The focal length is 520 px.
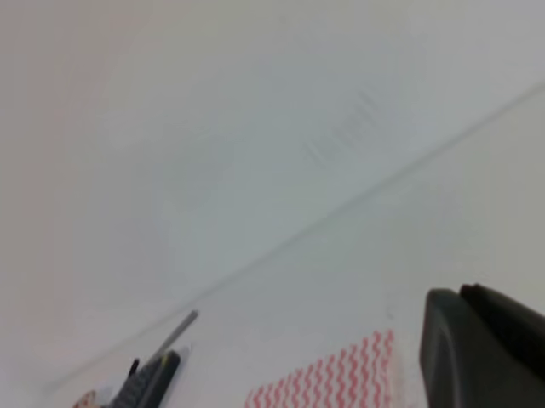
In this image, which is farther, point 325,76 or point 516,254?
point 325,76

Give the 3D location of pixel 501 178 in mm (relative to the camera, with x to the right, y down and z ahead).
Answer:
(267, -45, 582)

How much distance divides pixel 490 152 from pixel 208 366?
0.462 meters

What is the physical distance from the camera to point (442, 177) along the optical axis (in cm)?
67.3

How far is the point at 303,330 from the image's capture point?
623 mm

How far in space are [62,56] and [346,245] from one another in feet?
1.546

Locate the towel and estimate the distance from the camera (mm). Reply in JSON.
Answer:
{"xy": [328, 377], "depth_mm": 523}

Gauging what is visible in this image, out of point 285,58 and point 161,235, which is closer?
point 285,58

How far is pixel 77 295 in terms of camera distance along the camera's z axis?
3.179 ft

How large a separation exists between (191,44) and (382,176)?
0.333m

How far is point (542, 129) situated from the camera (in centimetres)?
60.0

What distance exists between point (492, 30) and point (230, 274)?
0.540 meters

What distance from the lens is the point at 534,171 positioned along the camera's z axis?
55.1 centimetres

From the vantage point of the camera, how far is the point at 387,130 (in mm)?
740

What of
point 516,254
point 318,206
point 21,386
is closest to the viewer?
point 516,254

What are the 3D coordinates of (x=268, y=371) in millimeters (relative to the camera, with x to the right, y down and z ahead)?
(7, 179, 606)

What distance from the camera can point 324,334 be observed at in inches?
23.06

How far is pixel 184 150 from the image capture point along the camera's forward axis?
2.568 ft
